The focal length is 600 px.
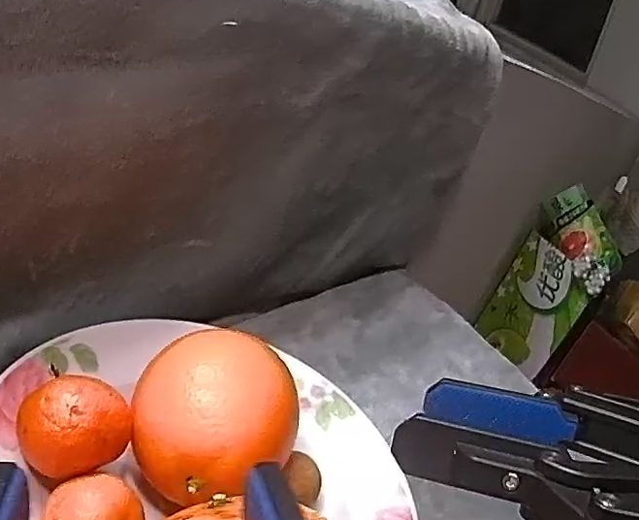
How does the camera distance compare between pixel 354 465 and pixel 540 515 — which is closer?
pixel 540 515

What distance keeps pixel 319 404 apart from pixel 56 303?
0.13 metres

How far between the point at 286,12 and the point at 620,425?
0.21 m

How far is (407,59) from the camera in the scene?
0.32m

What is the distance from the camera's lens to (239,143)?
0.26m

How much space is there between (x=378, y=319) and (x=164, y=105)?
8.66 inches

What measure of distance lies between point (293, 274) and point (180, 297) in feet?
0.28

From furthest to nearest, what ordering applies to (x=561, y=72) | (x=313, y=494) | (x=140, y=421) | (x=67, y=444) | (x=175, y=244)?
(x=561, y=72)
(x=175, y=244)
(x=313, y=494)
(x=140, y=421)
(x=67, y=444)

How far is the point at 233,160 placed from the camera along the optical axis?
0.860 feet

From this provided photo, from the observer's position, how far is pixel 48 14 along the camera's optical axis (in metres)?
0.16

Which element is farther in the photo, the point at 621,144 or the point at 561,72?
the point at 561,72

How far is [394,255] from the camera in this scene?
1.446ft

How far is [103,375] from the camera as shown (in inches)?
9.15

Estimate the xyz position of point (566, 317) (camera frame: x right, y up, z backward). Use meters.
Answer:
(0.324, -0.063, -0.720)

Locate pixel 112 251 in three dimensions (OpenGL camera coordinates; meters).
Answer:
(-0.087, 0.004, -0.241)

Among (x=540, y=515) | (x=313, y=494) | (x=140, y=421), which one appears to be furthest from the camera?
(x=313, y=494)

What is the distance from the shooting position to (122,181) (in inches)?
8.69

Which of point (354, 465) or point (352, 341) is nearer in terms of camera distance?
point (354, 465)

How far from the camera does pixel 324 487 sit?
244 millimetres

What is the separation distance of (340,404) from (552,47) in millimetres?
1802

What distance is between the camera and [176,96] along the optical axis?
21.7 cm

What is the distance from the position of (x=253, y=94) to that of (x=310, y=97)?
3.8 centimetres

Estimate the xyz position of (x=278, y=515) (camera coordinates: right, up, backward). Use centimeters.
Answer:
(-0.5, -4.4, -9.8)
